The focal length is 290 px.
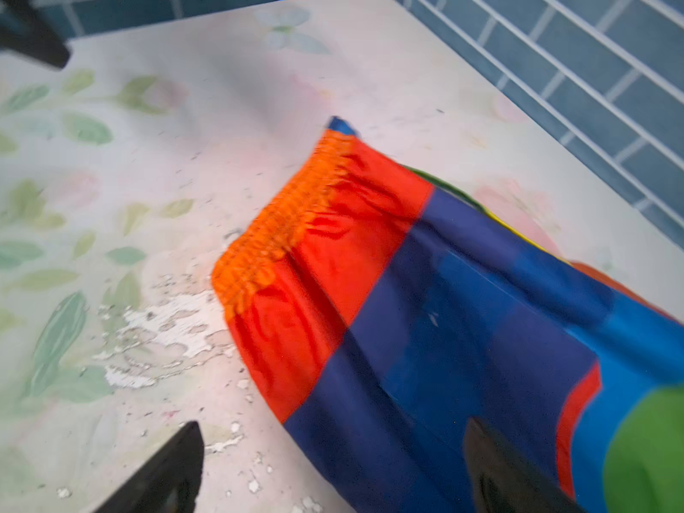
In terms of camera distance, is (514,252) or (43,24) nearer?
(43,24)

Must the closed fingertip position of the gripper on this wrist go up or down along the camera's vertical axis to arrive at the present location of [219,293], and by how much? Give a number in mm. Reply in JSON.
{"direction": "up", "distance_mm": 30}

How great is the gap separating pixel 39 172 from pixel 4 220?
0.147 ft

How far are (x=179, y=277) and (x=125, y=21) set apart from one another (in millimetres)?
342

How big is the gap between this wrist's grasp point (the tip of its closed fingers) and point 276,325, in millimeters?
99

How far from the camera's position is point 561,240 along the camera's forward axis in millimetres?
334

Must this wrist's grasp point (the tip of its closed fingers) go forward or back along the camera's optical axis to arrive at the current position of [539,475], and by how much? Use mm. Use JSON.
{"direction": "back", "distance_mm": 23}

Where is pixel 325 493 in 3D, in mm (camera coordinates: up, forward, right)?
(-142, 179, -11)

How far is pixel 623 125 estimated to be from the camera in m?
0.388

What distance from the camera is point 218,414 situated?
0.600 feet

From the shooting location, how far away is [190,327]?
202mm

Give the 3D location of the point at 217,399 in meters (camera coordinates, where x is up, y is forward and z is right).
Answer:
(-0.090, 0.187, -0.084)

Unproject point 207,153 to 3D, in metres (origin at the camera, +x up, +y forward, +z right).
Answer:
(0.092, 0.273, -0.130)

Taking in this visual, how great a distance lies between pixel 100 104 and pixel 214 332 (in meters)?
0.242

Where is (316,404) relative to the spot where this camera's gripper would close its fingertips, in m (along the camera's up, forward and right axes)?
(-0.030, 0.078, -0.010)

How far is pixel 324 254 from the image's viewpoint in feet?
0.704

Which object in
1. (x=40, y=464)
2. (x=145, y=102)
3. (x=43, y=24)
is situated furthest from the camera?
(x=145, y=102)

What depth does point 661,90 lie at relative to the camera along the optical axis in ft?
1.156

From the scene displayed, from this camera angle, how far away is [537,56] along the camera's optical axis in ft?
1.383

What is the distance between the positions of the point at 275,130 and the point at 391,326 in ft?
0.739

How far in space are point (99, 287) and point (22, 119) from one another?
0.578 ft

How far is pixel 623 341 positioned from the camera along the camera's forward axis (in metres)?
0.200

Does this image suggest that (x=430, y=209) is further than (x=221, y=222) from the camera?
No

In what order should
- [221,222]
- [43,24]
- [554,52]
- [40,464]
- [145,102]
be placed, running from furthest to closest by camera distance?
[554,52] > [145,102] > [221,222] > [40,464] > [43,24]

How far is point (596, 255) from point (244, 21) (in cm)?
50.1

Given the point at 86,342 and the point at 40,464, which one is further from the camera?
the point at 86,342

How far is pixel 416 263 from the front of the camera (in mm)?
219
